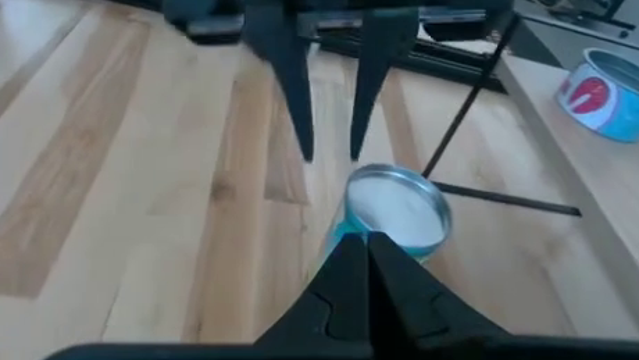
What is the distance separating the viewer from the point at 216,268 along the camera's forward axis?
1.064 ft

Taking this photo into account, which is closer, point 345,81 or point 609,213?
point 609,213

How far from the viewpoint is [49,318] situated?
0.27 metres

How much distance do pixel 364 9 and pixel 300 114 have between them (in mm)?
69

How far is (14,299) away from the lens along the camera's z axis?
27.0 cm

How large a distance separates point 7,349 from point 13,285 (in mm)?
43

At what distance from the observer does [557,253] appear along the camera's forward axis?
435 mm

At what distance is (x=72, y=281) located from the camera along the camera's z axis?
28.9 cm

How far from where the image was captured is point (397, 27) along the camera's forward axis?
0.24 m

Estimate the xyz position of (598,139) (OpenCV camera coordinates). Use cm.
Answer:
(18.5, -2.7, 30.0)

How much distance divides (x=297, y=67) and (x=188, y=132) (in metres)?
0.20

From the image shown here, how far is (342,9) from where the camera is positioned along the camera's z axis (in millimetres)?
252

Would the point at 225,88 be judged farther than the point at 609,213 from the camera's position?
Yes

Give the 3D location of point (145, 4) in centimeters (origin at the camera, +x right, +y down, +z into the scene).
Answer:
(-22.4, -22.5, 57.3)

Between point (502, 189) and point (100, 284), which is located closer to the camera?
point (100, 284)

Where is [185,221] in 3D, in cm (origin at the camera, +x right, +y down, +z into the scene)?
(-10.4, 3.2, 34.8)

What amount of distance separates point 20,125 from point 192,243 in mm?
187

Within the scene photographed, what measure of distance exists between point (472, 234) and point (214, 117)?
0.27m

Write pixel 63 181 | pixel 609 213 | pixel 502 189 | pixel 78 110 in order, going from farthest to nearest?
1. pixel 502 189
2. pixel 78 110
3. pixel 63 181
4. pixel 609 213

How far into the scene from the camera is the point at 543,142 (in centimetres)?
29.7

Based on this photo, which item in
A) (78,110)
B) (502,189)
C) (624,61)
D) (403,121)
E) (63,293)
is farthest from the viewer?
(403,121)

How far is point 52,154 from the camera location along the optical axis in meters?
0.36

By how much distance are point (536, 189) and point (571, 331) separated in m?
0.18
